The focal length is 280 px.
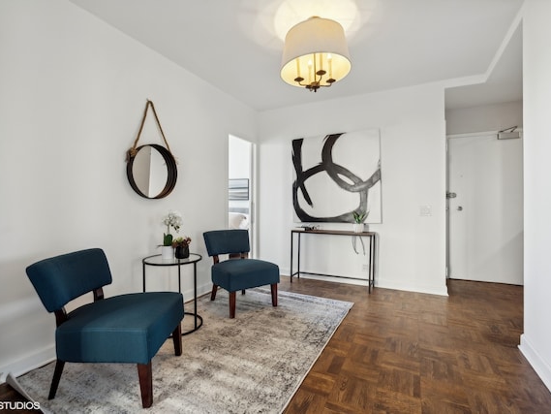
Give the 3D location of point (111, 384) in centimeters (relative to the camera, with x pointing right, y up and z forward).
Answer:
(-99, -107, 166)

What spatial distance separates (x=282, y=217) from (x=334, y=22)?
2788mm

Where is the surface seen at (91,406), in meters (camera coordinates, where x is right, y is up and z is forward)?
(-0.99, -1.07, 1.47)

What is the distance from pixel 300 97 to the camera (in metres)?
3.92

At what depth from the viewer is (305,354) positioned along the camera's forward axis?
6.62ft

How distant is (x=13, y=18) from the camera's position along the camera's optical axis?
1.73m

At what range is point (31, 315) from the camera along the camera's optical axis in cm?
185

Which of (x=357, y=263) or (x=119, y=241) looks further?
(x=357, y=263)

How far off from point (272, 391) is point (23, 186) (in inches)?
80.4

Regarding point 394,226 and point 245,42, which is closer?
point 245,42

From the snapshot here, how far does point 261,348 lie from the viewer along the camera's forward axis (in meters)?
2.09

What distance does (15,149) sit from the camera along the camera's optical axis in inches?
68.7

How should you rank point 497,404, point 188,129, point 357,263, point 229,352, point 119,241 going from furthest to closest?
point 357,263, point 188,129, point 119,241, point 229,352, point 497,404

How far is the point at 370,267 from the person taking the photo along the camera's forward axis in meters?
3.52

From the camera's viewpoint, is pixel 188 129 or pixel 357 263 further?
pixel 357 263

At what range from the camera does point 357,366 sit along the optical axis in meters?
1.88

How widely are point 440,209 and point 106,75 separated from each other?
3775mm

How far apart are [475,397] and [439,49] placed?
286 centimetres

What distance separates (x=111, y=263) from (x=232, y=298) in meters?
1.10

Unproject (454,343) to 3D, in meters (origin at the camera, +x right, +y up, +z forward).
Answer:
(1.40, -1.07, 2.21)

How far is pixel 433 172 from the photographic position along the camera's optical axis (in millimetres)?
3437

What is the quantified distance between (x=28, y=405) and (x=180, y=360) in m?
0.81

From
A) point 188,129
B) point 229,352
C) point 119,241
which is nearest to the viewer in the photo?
point 229,352
